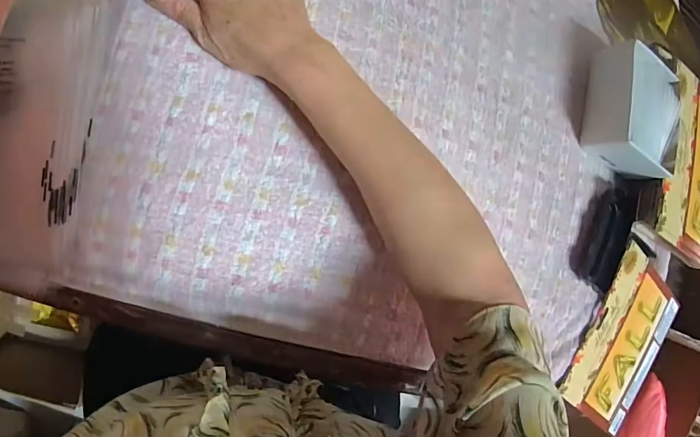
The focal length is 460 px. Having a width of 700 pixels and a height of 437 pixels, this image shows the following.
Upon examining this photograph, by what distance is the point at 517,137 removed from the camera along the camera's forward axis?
1.428 feet

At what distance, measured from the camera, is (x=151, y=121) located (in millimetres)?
334

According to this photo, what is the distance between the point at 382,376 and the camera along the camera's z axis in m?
0.398

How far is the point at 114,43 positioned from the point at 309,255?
238 millimetres

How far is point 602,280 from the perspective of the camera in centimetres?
45.6

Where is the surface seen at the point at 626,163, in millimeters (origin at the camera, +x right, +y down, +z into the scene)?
(326, -64, 460)

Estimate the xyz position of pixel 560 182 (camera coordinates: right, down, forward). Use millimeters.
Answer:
(226, -39, 450)

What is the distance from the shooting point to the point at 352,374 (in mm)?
389

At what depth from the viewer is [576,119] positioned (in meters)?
0.454

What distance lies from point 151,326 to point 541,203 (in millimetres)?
384

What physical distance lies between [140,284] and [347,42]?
26.8 centimetres

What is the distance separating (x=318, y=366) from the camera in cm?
37.8

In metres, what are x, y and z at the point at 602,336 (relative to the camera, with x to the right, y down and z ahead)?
(0.308, 0.126, 0.473)

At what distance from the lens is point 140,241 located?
333 millimetres

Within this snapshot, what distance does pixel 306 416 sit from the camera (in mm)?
295

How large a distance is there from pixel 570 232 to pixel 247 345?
0.350m

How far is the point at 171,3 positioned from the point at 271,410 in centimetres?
31.6
